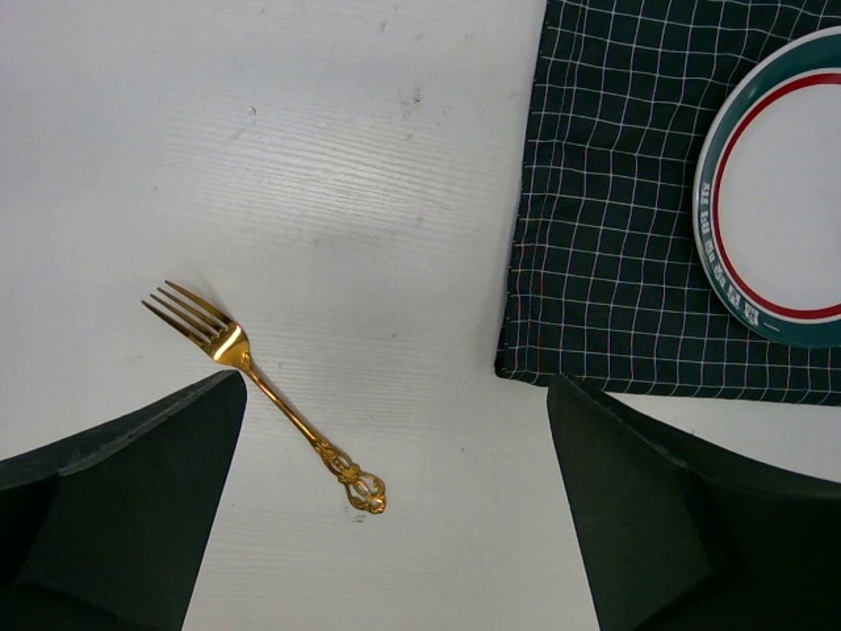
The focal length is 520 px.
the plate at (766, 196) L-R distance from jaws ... Right 23 centimeters.
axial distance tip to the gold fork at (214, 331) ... 11 centimeters.
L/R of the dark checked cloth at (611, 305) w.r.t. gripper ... Right.
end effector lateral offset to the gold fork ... Left 12 centimeters.
